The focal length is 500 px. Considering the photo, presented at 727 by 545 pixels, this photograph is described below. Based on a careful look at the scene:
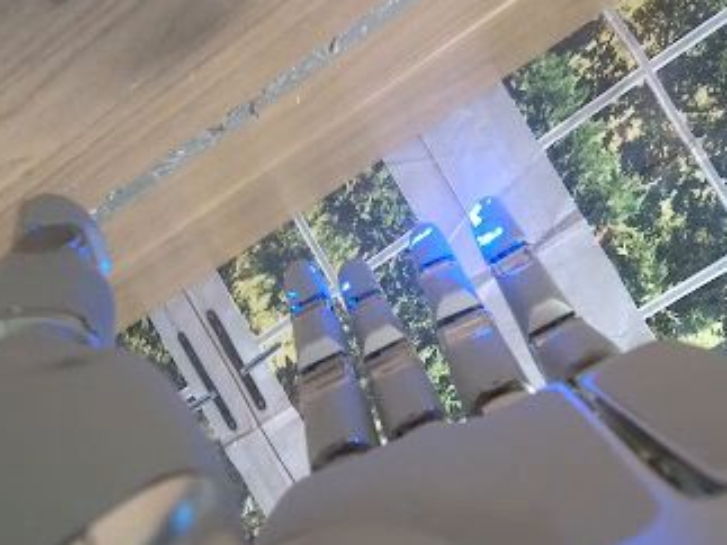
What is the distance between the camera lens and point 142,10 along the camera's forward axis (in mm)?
208

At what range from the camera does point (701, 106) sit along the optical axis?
1.599 ft

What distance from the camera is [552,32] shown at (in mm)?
485

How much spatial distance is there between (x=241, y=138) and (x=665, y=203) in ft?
1.365

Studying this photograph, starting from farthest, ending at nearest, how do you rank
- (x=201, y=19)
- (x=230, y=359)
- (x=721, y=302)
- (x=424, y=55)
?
(x=230, y=359) → (x=721, y=302) → (x=424, y=55) → (x=201, y=19)

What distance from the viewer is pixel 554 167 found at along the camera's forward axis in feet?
1.703

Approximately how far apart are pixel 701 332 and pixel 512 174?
9.62 inches

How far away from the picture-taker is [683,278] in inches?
19.19

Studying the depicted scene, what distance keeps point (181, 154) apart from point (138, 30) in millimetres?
109

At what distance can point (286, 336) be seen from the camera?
58.7 centimetres

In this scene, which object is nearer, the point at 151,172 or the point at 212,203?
the point at 151,172

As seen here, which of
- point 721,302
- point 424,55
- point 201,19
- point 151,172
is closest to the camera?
point 201,19

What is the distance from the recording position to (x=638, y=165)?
0.500m

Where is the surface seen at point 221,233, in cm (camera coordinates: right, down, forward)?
(-13.2, -3.3, 49.9)

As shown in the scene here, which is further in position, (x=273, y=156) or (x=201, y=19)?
(x=273, y=156)

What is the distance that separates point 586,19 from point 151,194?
1.433 feet

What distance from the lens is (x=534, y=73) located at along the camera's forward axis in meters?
0.526

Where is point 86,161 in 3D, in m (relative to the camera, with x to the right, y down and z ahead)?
(-0.141, -0.052, 0.278)

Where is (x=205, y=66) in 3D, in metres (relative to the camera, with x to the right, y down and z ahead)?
(-0.074, -0.090, 0.257)

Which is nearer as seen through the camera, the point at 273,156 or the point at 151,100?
the point at 151,100

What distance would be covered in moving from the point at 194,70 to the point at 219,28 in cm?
2.6

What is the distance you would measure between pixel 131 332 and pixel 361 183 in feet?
1.057

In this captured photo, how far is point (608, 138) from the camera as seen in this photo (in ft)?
1.661
